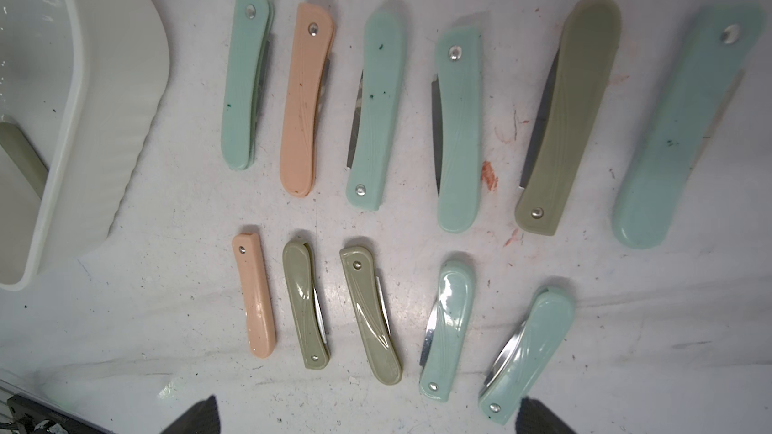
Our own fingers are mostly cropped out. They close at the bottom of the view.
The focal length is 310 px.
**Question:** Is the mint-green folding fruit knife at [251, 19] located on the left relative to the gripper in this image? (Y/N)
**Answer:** Y

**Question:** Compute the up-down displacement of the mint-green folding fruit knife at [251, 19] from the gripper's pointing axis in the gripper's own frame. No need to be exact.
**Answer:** A correction of 116 millimeters up.

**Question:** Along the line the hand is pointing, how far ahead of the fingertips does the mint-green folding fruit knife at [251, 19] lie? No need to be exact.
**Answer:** 150 millimeters or so.

